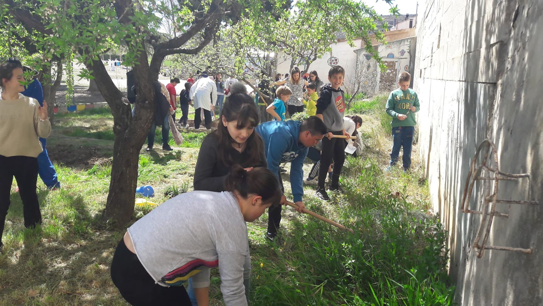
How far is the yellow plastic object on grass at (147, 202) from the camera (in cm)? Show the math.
Edge pixels: (134, 202), (159, 203)
Physical size ≈ 30.4 cm
Size in the image = √((159 − 134)² + (203 − 202)²) = 25 px
Focal length ≈ 400 px
Distance from the camera = focal length × physical size / size in the image = 400 × 30.4 / 25 = 486.4 cm
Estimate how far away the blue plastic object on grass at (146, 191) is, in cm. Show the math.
Edge pixels: (135, 191), (154, 191)
Physical size ≈ 24.7 cm
Size in the image = 154 − 135 = 19 px
Distance from the camera = focal length × physical size / size in the image = 400 × 24.7 / 19 = 520.0 cm
